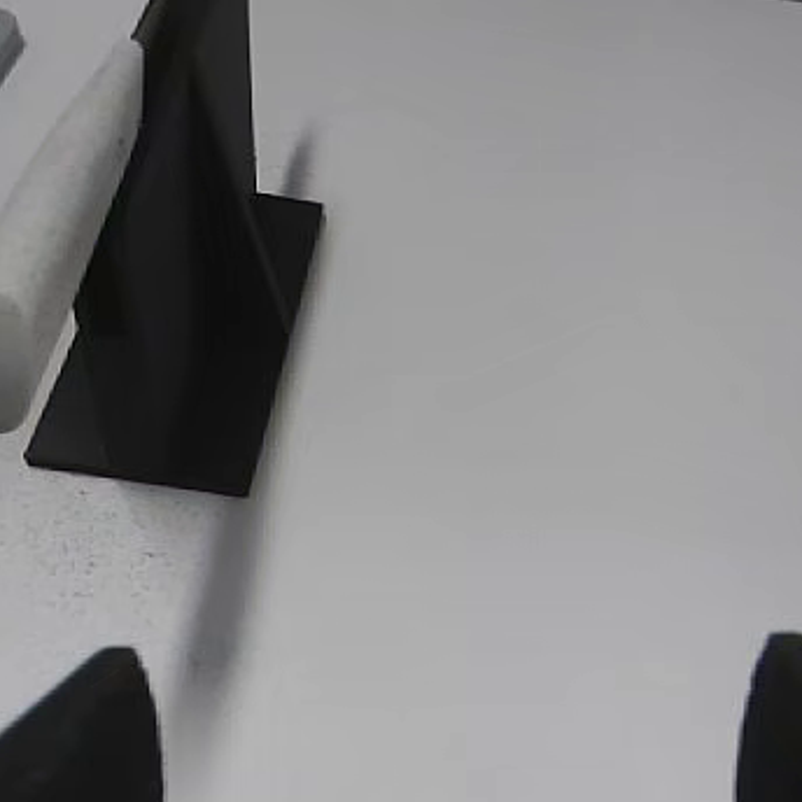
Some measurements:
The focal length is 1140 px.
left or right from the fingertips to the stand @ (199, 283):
left
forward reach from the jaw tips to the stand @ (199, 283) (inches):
11.8
